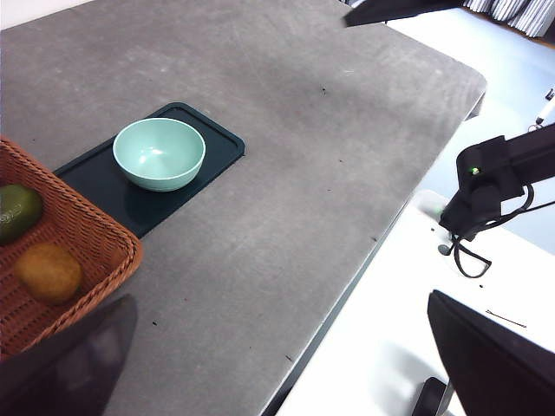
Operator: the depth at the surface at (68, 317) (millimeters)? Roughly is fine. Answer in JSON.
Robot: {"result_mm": 379}
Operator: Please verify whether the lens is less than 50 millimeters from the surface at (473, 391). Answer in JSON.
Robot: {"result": false}
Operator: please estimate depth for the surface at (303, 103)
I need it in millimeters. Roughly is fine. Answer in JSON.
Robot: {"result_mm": 749}
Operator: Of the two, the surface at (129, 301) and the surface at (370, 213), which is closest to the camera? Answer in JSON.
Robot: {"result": "surface at (129, 301)"}
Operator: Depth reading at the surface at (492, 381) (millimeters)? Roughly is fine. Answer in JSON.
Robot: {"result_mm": 90}
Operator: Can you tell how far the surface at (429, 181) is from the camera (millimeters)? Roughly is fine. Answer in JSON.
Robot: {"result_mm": 673}
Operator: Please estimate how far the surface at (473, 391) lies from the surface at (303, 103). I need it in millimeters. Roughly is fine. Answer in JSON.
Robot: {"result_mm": 696}
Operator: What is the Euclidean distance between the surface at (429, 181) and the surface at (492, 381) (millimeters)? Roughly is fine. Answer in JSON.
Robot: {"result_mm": 623}
